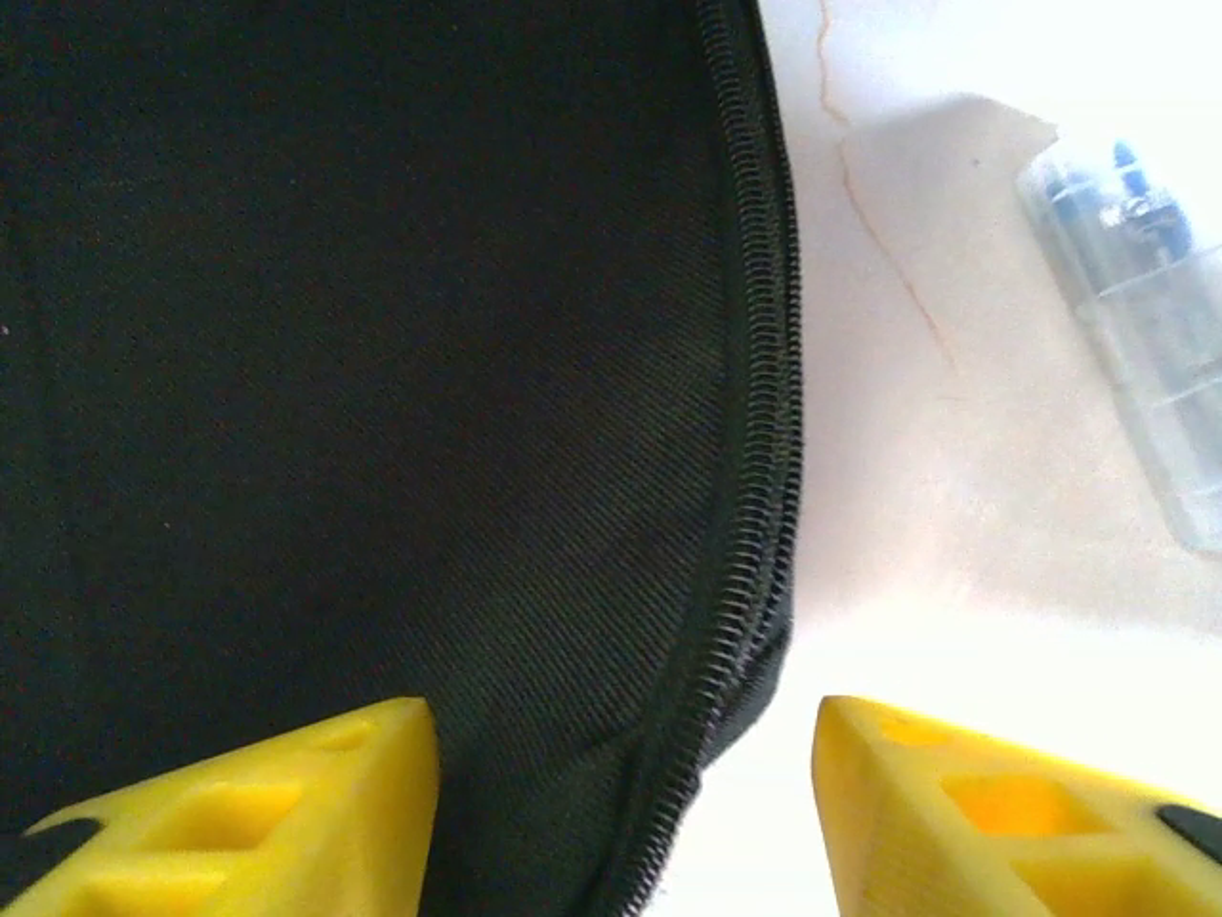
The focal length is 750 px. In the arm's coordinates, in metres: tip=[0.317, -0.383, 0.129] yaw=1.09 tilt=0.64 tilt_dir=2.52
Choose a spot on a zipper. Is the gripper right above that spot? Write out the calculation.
Zipper: at (757, 574)
Going straight down, the gripper lands at: (623, 727)
Error right in the picture: about 0.016 m
Error up in the picture: about 0.020 m
Picture right, in the arm's axes = (cos(yaw), sin(yaw)) = (cos(1.09), sin(1.09)) = (0.462, 0.887)
Picture up, in the arm's axes = (-sin(yaw), cos(yaw)) = (-0.887, 0.462)
Move = error right * picture right + error up * picture up = 0.016 * (0.462, 0.887) + 0.020 * (-0.887, 0.462) = (-0.010, 0.023) m
Target = tip + move = (0.317, -0.383) + (-0.010, 0.023) = (0.307, -0.360) m
Length of the move = sqrt((-0.010)^2 + 0.023^2) = 0.025 m
Lined up (within 0.02 m)? 0.025 >= 0.02, so no
